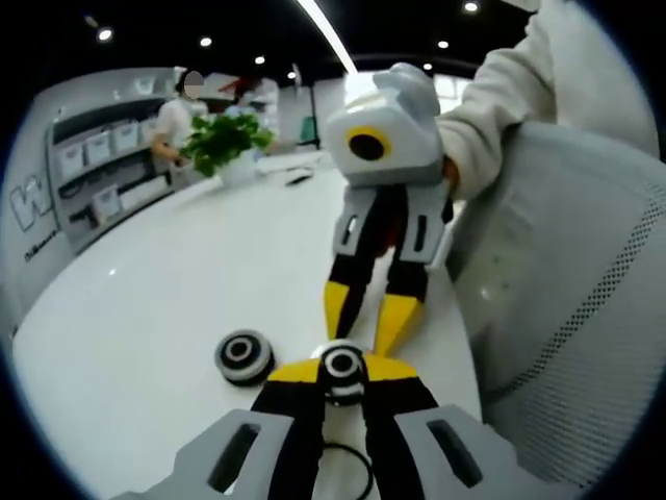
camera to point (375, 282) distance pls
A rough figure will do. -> 0.22 m
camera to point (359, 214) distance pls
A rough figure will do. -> 0.17 m
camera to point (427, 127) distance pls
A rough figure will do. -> 0.12 m
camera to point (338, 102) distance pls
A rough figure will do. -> 4.17 m
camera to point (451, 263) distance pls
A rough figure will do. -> 0.25 m
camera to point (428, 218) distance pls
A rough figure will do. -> 0.14 m
